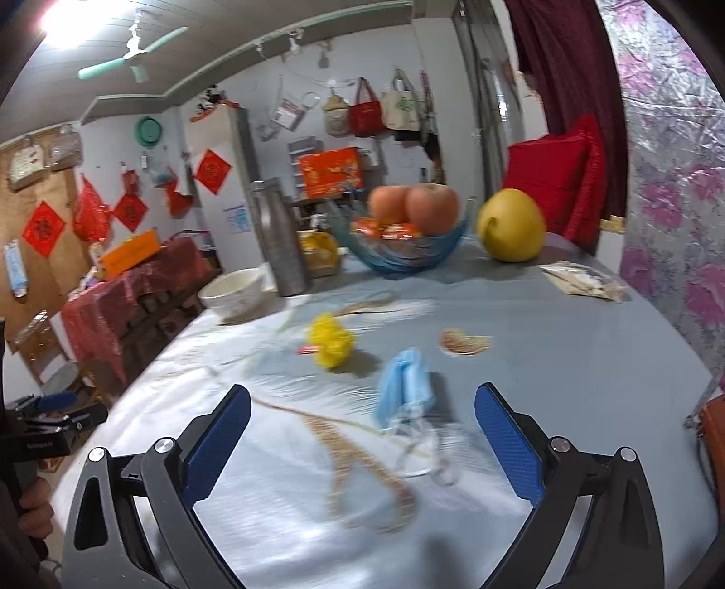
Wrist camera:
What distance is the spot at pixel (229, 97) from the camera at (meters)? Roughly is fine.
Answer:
about 1.87 meters
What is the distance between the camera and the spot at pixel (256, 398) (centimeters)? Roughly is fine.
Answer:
about 26 centimeters
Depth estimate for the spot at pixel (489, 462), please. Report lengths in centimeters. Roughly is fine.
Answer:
about 16 centimeters
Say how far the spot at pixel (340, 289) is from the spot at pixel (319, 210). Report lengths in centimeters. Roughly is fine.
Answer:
about 175 centimeters
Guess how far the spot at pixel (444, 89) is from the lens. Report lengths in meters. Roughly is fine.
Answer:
about 1.57 meters
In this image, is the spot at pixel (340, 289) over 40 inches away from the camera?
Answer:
no
